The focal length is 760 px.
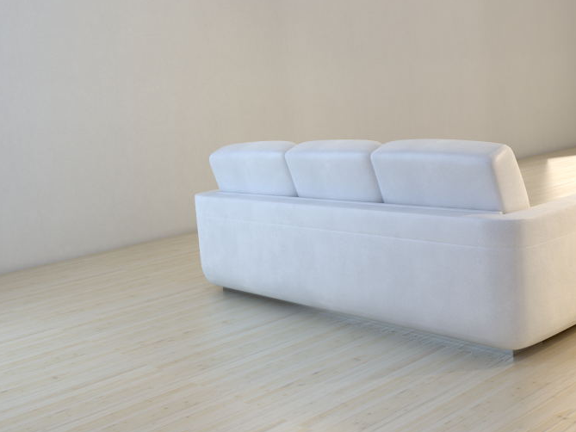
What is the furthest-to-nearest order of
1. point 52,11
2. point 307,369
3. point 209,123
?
1. point 209,123
2. point 52,11
3. point 307,369

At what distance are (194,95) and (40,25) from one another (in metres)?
1.42

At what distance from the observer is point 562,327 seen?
10.1ft

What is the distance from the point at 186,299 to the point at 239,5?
3.30 m

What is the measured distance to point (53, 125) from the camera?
560 cm

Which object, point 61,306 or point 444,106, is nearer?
point 61,306

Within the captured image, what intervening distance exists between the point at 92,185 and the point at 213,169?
188 centimetres

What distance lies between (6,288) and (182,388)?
242 centimetres

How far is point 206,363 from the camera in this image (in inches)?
128

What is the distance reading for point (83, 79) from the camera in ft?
18.8

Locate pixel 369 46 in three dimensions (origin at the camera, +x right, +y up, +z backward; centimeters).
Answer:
(84, 174, -780)

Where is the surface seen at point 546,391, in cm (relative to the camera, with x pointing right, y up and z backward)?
(90, -61, -270)

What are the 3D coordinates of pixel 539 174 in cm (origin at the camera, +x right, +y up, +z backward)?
(270, 45, -821)

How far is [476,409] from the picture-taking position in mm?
2604

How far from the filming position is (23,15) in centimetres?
538

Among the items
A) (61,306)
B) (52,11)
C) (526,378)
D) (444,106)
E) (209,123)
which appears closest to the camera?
(526,378)

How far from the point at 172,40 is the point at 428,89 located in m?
3.38

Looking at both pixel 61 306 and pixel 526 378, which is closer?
pixel 526 378

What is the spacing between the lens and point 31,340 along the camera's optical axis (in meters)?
3.80

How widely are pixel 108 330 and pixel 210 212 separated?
0.85 m

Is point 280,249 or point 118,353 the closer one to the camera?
point 118,353

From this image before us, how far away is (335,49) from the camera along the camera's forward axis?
7471 millimetres

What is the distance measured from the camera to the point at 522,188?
3.07 m
